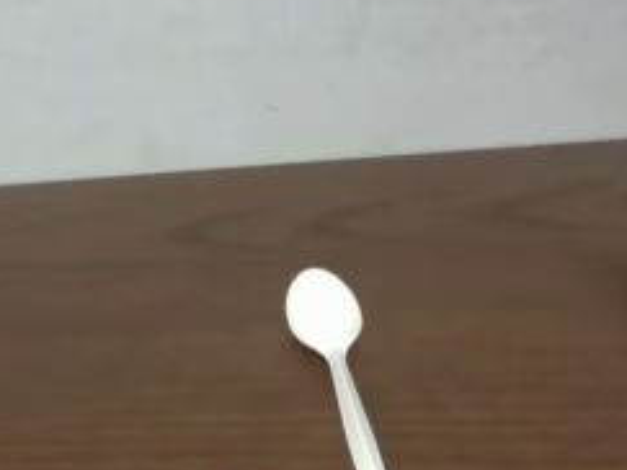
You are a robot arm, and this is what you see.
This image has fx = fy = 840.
Q: I'd like to know which is nearer the camera: the spot at column 264, row 114 or the spot at column 73, row 342.
Options: the spot at column 264, row 114 | the spot at column 73, row 342
A: the spot at column 73, row 342
Q: What's the depth of the spot at column 367, row 138 in this frame?
Options: 37.0 inches | 23.7 inches | 15.2 inches | 57.8 inches
A: 23.7 inches
Q: Check which of the spot at column 81, row 308 and the spot at column 605, row 107 is farther from the camera.
Options: the spot at column 605, row 107 | the spot at column 81, row 308
A: the spot at column 605, row 107
Q: Camera distance of the spot at column 267, row 14?
Options: 21.9 inches | 39.8 inches
A: 21.9 inches
Q: The spot at column 264, row 114 to the spot at column 81, row 308, how far?
Options: 3.3 inches | 5.1 inches | 2.1 inches | 8.0 inches
A: 8.0 inches
